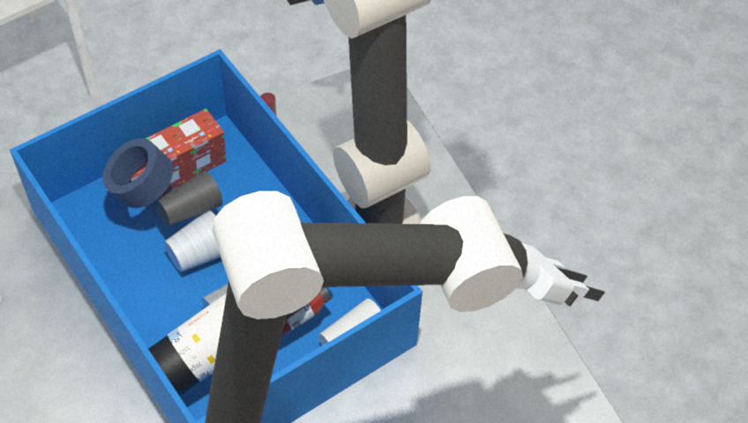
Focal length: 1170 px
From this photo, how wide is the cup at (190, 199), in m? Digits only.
0.05

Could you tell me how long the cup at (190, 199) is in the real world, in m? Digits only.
0.11

